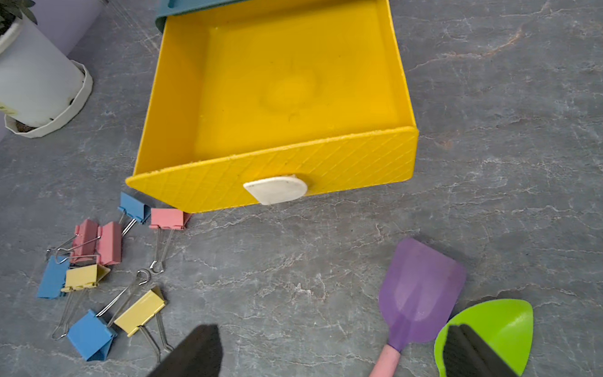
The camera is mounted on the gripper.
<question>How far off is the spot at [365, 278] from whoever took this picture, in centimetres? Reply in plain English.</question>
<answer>The spot at [365, 278] is at a depth of 34.6 cm.</answer>
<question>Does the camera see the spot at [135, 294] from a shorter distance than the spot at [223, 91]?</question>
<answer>no</answer>
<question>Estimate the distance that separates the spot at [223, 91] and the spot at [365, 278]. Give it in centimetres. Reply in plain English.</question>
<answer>The spot at [365, 278] lies at a distance from the spot at [223, 91] of about 23.6 cm.</answer>
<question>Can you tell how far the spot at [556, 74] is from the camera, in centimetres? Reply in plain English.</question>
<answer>In this image, the depth of the spot at [556, 74] is roughly 37.9 cm.</answer>
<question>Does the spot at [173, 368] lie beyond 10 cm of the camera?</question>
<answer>no</answer>
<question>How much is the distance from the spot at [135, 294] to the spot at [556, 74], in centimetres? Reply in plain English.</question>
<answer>The vector from the spot at [135, 294] to the spot at [556, 74] has a length of 61.6 cm.</answer>
